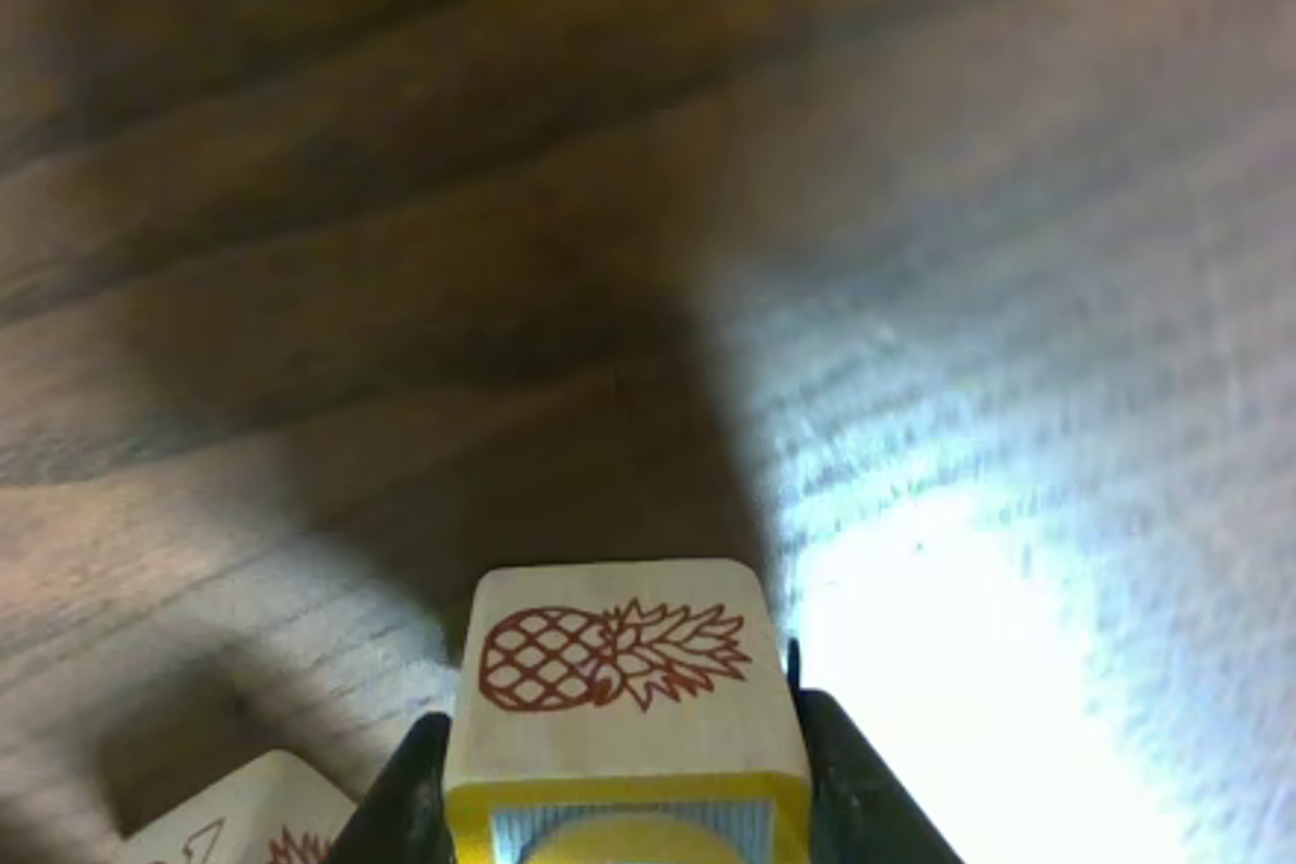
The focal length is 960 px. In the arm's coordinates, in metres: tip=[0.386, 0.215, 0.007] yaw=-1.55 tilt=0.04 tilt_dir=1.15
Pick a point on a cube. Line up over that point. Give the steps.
Cube: at (627, 786)
Spot straight below the gripper: (600, 795)
Gap right in the image ≈ 0.003 m
Gap up in the image ≈ 0.015 m
Image right, in the arm's axes = (cos(yaw), sin(yaw)) = (cos(-1.55), sin(-1.55)) = (0.021, -1.000)
Image up, in the arm's axes = (-sin(yaw), cos(yaw)) = (1.000, 0.021)
Move = gap right × image right + gap up × image up = 0.003 × (0.021, -1.000) + 0.015 × (1.000, 0.021) = (0.015, -0.003) m
New position = tip + move = (0.386, 0.215) + (0.015, -0.003) = (0.401, 0.212) m
Distance to move = √(0.015² + (-0.003)²) = 0.015 m
Lined up before moving (within 0.02 m)? 0.015 < 0.02, so yes
